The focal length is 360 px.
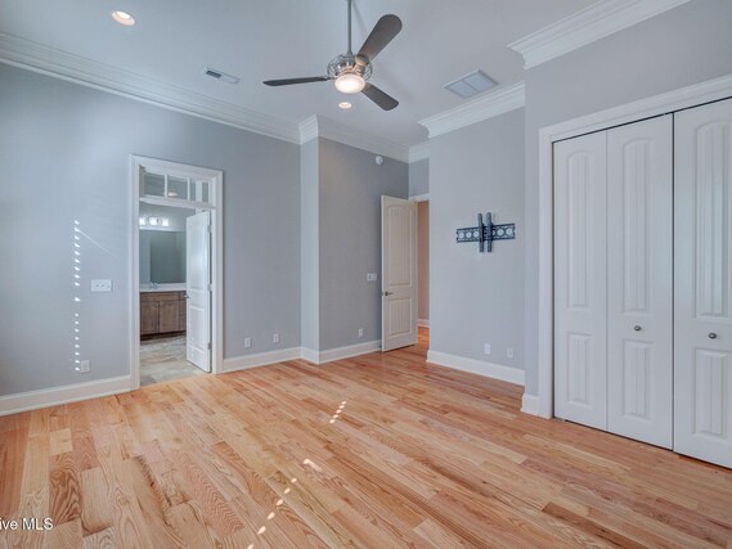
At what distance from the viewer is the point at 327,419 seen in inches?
120

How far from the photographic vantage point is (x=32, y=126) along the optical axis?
3.05m

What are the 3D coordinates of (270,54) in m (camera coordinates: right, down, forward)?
(-0.89, -2.03, 3.24)

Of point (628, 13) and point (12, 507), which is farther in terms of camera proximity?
point (628, 13)

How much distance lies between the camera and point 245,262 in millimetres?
4521

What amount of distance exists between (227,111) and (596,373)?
4.69m

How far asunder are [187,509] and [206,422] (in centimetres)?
114

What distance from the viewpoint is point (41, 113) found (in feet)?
10.1

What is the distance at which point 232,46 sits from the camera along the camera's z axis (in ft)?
10.2

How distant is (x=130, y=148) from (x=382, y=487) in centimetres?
393

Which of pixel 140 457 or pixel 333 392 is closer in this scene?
pixel 140 457

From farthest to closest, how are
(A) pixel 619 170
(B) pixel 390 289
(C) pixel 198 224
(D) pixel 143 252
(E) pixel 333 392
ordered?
(D) pixel 143 252 → (B) pixel 390 289 → (C) pixel 198 224 → (E) pixel 333 392 → (A) pixel 619 170

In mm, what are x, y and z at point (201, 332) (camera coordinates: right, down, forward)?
(-2129, 744, 4463)

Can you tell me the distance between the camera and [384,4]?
264 centimetres

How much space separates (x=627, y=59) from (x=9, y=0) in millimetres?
4609

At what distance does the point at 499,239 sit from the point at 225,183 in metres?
3.38

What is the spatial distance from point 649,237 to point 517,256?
143cm

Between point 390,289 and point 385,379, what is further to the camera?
point 390,289

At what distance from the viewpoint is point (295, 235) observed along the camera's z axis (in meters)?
5.04

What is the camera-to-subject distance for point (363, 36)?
3.00 meters

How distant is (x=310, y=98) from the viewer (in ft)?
13.6

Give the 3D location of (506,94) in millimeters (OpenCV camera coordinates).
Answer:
(1545, -2005, 4051)

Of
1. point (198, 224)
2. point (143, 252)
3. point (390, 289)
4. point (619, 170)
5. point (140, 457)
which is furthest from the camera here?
point (143, 252)
